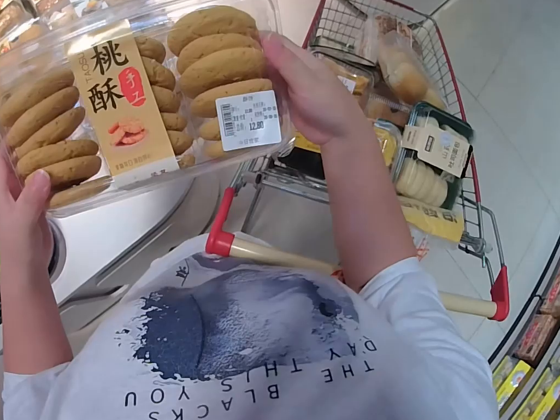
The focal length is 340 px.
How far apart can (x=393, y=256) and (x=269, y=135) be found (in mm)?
204

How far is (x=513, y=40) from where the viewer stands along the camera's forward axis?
5.318 feet

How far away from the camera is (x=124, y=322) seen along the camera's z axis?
0.25 m

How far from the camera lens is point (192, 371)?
0.22 m

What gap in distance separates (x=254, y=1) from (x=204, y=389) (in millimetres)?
284

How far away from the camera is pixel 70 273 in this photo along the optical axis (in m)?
0.65

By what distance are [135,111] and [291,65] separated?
0.388 ft

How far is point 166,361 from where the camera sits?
0.22m

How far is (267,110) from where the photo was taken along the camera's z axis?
9.47 inches

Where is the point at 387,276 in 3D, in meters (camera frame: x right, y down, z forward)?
(0.117, 0.072, 0.346)

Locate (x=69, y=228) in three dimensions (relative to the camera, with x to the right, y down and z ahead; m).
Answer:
(-0.484, 0.056, 0.671)

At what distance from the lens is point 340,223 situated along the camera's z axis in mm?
344

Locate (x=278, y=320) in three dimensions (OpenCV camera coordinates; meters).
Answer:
(0.001, 0.088, 0.258)

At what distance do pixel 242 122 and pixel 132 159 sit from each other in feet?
0.28

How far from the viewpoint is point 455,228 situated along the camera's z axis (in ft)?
1.54

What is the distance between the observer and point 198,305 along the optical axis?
276 mm

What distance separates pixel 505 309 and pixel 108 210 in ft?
2.76
